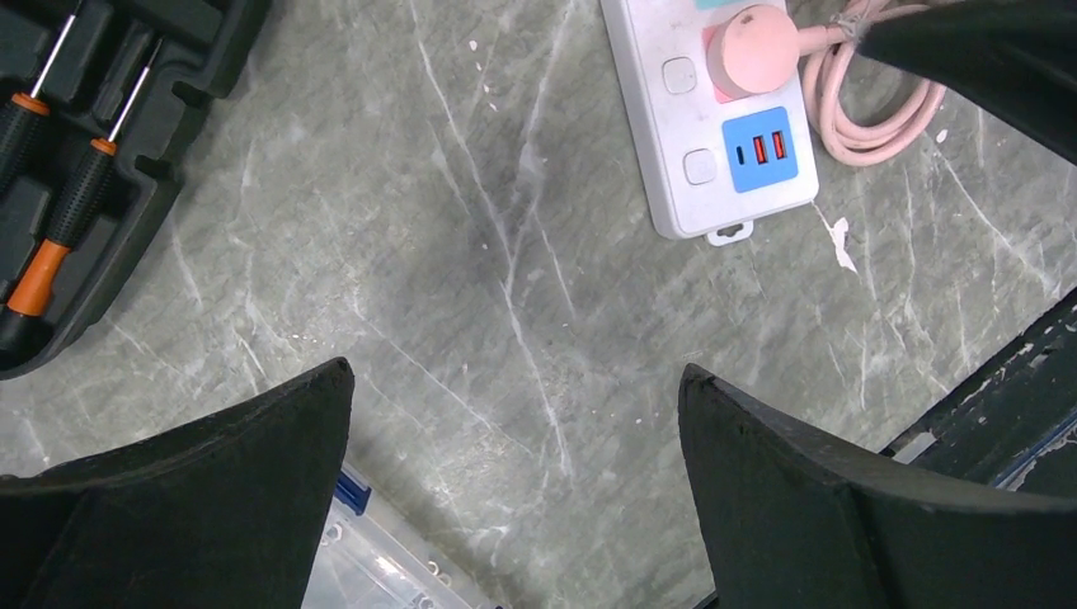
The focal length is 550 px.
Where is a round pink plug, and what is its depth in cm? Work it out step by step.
Pixel: (753, 51)
Opposite edges: (707, 59), (798, 41)
Span in pixels = sqrt((798 - 707)**2 + (59 - 41)**2) = 93 px
True span ~ 4.0 cm
Distance = focal length * true span / span in pixels = 550 * 4.0 / 93 = 23.7 cm
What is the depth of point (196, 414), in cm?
26.3
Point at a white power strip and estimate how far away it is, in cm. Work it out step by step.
Pixel: (723, 151)
Opposite edges: (632, 128), (801, 95)
Span in pixels = sqrt((801 - 632)**2 + (128 - 95)**2) = 172 px
True span ~ 8.1 cm
Distance = focal length * true span / span in pixels = 550 * 8.1 / 172 = 25.9 cm
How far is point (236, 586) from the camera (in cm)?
9.2
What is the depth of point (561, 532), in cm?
30.3
